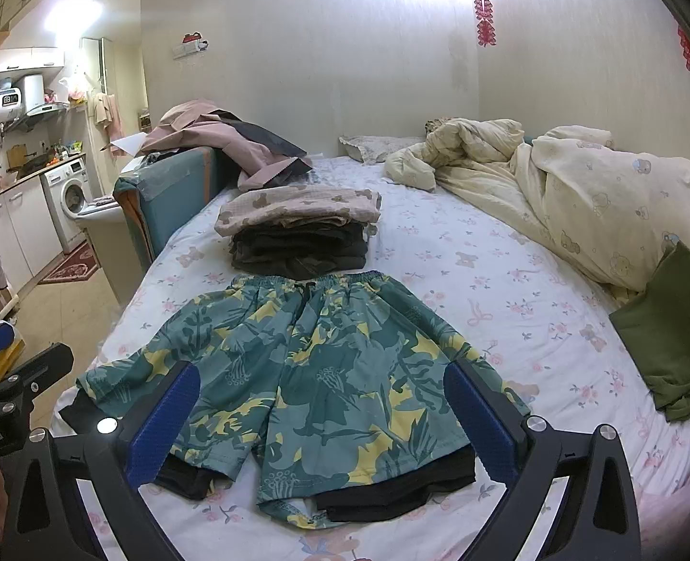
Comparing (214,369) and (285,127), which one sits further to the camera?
(285,127)

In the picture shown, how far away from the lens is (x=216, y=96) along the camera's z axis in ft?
4.389

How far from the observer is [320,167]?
133.0 cm

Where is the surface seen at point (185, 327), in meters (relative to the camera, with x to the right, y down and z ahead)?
(-0.230, 0.069, 0.381)

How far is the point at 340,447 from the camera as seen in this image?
10.62 inches

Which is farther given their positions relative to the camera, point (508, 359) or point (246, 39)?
point (246, 39)

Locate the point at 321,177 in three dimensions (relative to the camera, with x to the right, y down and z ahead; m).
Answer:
(-0.094, -0.425, 1.169)

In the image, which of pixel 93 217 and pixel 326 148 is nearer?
pixel 93 217

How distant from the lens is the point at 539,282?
1.673 feet

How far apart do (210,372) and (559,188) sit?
31.16 inches

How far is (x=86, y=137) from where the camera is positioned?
5.512 feet

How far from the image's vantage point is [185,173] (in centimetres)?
71.6

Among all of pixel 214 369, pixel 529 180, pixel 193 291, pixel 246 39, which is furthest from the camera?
pixel 246 39

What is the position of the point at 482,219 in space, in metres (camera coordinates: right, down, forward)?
(0.399, -0.175, 0.775)

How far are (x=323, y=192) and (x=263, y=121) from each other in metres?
1.206

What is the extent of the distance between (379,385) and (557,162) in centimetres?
70.8

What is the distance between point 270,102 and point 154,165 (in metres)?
1.119

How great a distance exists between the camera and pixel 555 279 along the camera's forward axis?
51.9cm

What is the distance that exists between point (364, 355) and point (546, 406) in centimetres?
25.7

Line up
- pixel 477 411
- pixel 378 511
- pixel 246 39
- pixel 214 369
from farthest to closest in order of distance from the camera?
pixel 246 39 → pixel 214 369 → pixel 378 511 → pixel 477 411

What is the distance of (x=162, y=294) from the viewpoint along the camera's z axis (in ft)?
1.603

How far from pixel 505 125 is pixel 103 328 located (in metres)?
1.957

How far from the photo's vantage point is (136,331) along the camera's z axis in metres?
0.395
